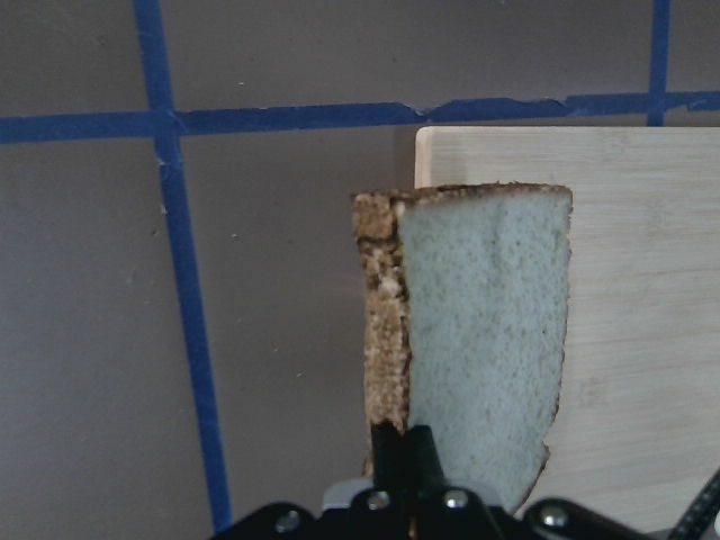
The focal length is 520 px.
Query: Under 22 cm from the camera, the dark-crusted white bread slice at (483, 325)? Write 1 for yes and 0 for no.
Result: 1
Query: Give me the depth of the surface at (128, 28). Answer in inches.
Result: Approximately 8.0 in.
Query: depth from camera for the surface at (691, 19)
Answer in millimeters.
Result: Looks like 255 mm.
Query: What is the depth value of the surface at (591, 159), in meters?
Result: I'd say 0.246 m.
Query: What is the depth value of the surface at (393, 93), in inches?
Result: 9.1 in.
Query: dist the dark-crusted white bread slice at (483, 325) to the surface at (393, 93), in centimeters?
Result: The distance is about 11.9 cm.
